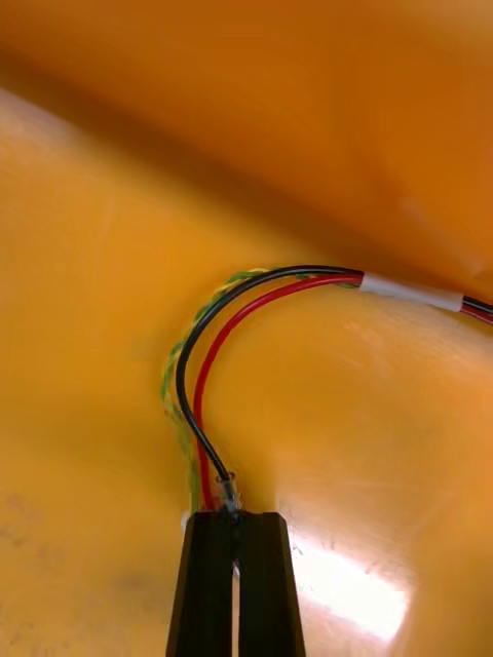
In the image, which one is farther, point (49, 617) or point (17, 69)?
point (49, 617)

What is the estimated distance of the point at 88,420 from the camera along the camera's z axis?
0.101 m

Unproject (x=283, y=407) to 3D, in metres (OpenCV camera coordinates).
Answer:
(0.012, 0.020, 0.103)

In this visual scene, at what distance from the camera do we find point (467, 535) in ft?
0.382

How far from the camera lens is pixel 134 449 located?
104mm

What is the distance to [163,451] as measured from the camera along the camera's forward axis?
0.105m

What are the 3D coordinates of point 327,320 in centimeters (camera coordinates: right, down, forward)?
(2.2, -0.2, 9.8)

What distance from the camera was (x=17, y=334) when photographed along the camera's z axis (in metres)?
0.095

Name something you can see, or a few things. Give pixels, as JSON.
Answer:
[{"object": "cable", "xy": [206, 359]}]

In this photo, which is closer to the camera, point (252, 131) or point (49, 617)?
point (252, 131)

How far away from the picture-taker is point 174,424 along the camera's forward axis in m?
0.103

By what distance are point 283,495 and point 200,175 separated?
0.084 meters

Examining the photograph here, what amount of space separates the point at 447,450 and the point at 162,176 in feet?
0.331

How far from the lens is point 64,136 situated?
85 mm

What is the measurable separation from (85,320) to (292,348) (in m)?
0.050

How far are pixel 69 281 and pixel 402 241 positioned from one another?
78 mm

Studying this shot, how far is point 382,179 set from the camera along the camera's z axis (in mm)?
92

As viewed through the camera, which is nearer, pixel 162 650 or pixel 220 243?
pixel 220 243
